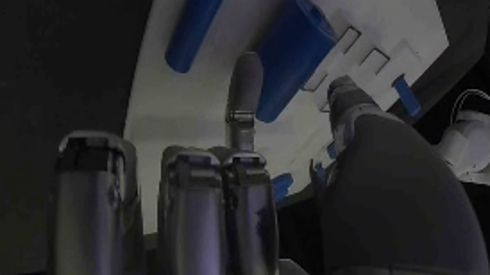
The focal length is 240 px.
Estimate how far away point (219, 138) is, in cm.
19.9
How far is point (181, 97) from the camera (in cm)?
14.7
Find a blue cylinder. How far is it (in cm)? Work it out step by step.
Location: (299, 34)
Endpoints: (262, 42), (309, 78)
Size in the image = sqrt((309 - 262)^2 + (78 - 42)^2) = 59 px
True size ≈ 3.0 cm
Depth = focal length * true size / size in the image = 240 * 3.0 / 59 = 12.2 cm
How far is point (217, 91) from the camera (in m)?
0.159
